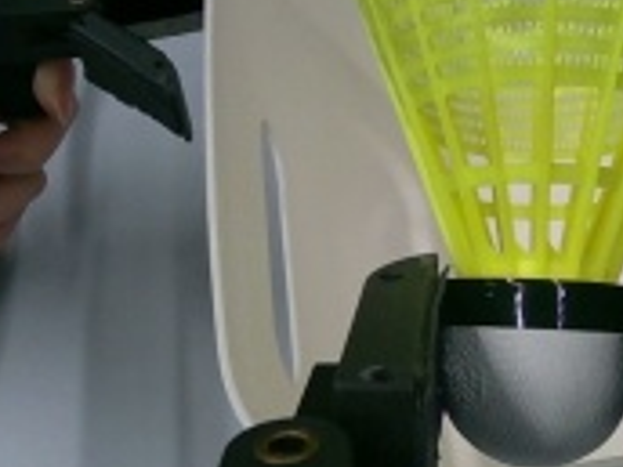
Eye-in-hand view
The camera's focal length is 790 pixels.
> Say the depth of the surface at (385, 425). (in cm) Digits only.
7.2
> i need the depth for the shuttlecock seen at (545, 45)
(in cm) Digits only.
8.8
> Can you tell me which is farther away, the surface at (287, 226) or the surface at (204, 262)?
surface at (204, 262)
